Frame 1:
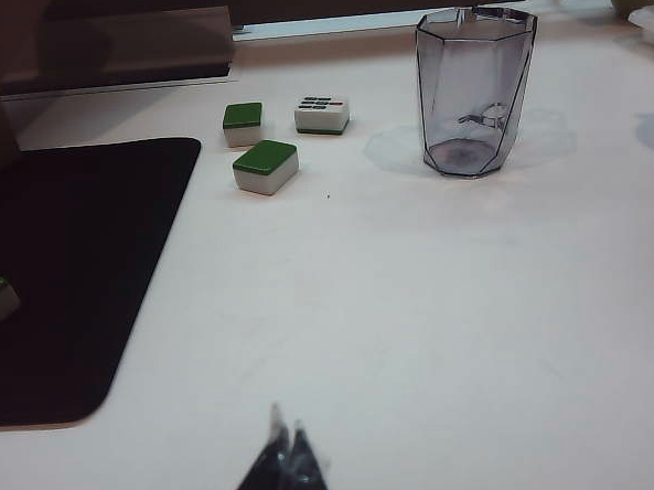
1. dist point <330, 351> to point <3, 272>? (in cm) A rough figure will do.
22
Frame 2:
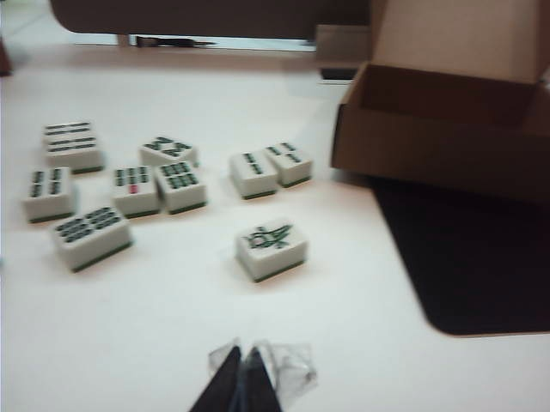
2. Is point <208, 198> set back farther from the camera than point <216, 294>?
yep
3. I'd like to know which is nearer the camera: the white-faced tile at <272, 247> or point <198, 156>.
white-faced tile at <272, 247>
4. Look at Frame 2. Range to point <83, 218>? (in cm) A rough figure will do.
28
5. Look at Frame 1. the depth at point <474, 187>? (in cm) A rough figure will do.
37
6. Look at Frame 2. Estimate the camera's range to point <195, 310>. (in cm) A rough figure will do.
25
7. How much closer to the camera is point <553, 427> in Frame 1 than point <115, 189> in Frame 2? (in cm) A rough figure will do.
9
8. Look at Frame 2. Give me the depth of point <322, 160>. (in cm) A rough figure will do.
41
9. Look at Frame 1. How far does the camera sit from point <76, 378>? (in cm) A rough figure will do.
25
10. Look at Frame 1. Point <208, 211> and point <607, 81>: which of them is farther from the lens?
point <607, 81>
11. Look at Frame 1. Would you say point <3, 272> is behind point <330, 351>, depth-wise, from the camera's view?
yep
